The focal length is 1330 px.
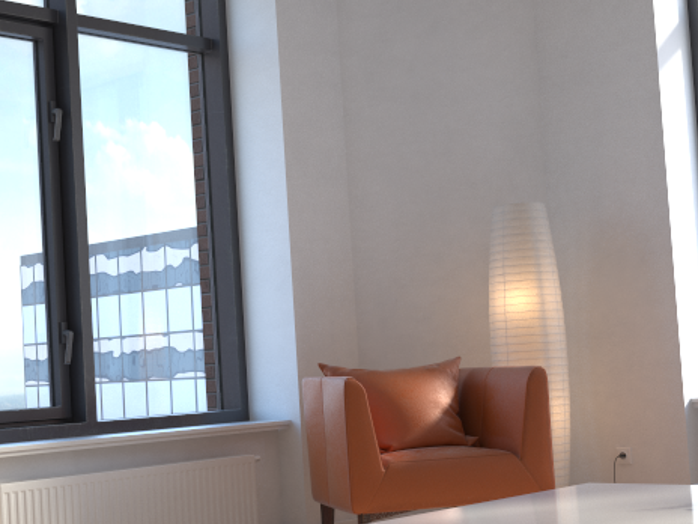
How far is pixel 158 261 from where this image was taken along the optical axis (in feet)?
20.8

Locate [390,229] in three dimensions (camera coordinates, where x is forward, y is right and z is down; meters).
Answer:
(6.72, 0.20, -0.16)

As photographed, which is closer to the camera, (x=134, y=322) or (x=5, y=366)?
(x=5, y=366)

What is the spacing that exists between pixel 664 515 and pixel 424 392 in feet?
8.53

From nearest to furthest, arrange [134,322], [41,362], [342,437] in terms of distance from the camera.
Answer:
[342,437] → [41,362] → [134,322]

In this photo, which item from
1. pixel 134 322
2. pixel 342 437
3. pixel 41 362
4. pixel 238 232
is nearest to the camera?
pixel 342 437

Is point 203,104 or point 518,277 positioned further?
point 203,104

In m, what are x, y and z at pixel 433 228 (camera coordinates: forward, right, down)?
(6.74, 0.42, -0.17)

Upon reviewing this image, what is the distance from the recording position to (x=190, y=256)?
649 centimetres

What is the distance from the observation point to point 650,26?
6443 millimetres

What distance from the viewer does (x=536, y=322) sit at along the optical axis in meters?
6.20

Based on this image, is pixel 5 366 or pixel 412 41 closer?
pixel 5 366

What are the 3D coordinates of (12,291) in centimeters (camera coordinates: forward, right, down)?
(568, -146, 13)

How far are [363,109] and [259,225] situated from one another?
2.69ft

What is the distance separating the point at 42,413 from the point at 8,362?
0.27 metres

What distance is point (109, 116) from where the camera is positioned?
619cm

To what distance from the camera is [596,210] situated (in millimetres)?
6607

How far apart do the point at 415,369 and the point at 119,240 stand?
150 cm

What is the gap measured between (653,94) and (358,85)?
1423mm

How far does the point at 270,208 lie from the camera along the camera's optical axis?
254 inches

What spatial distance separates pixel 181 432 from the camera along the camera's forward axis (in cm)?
580

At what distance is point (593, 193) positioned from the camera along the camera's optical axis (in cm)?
662

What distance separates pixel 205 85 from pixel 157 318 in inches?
48.6
